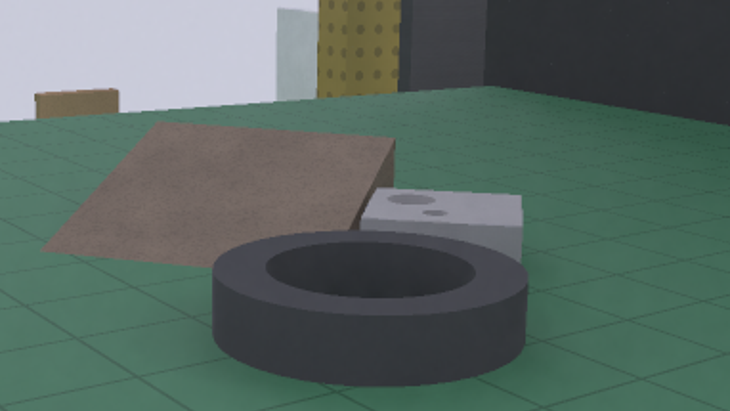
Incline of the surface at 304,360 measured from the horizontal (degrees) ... 90
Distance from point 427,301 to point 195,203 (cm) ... 20.2
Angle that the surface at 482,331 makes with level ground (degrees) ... 90
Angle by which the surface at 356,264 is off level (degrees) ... 90
